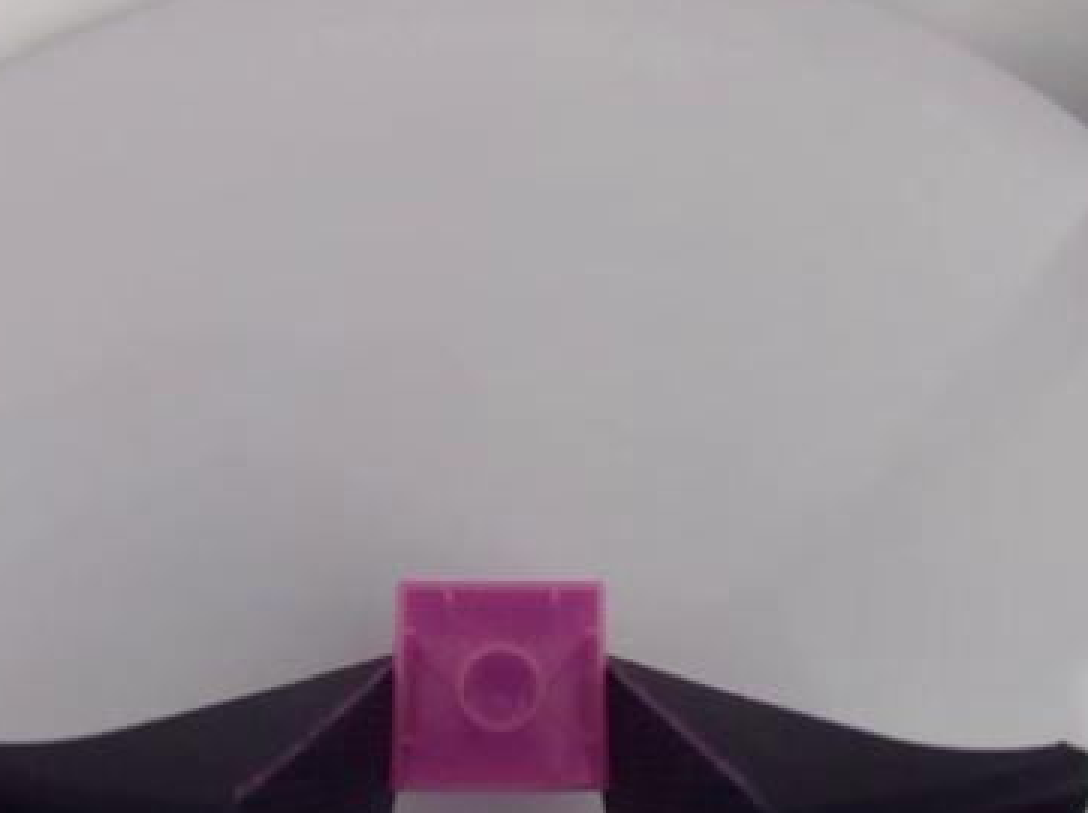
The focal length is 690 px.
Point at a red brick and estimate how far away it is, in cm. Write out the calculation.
Pixel: (504, 663)
Endpoints: (500, 582), (500, 790)
Span in the image = 790 - 582 = 208 px
Physical span ≈ 3.1 cm
Depth = focal length · physical span / span in the image = 690 · 3.1 / 208 = 10.3 cm
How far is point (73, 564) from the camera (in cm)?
12.7
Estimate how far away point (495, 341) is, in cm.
15.3
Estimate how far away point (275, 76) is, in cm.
20.4
